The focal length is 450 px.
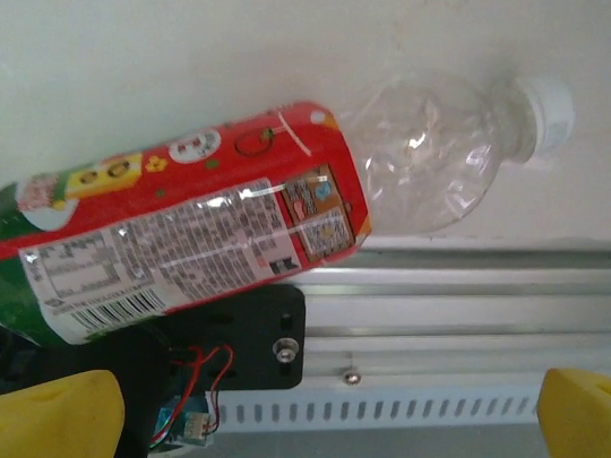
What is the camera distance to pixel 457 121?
0.572 ft

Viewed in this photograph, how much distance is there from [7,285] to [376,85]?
142mm

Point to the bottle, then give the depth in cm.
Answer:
(186, 239), 13.4 cm

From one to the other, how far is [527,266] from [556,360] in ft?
0.278

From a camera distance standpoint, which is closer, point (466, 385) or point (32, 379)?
point (32, 379)

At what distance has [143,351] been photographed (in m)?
0.210

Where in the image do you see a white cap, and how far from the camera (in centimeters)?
(548, 110), 15.6 centimeters

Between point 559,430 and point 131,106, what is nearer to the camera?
point 559,430

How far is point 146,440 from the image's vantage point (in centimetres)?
19.2

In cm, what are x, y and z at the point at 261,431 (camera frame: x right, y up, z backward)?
(-2.8, -13.1, -28.9)

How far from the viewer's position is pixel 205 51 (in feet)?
0.538

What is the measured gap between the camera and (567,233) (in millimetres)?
214

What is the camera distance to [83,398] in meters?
0.083

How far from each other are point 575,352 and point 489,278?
0.296 ft

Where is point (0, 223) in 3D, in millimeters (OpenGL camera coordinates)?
(-91, 2, -136)

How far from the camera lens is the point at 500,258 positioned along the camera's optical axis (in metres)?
0.222

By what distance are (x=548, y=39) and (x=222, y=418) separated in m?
0.265

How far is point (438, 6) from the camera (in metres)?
0.158

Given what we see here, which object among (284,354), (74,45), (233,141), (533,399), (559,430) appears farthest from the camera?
(533,399)
